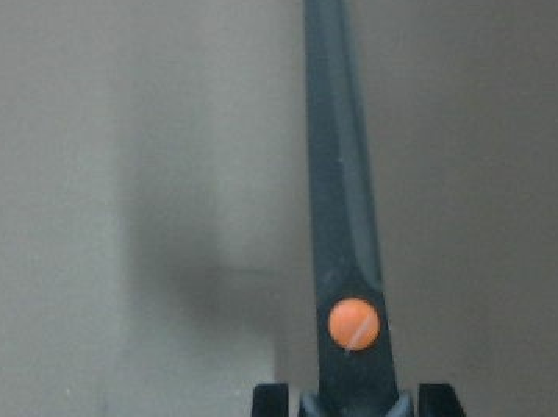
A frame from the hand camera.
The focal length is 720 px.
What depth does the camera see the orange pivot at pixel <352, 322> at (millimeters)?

146 mm

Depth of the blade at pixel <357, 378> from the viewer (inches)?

5.7 in

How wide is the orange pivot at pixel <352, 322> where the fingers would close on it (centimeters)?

1.0 cm

